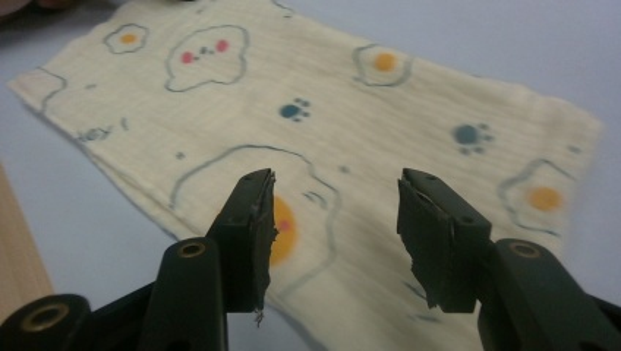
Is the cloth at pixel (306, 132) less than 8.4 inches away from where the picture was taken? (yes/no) yes
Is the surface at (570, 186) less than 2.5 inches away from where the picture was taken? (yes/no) no
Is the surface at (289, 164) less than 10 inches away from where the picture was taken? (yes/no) yes
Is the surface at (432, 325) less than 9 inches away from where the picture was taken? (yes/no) yes
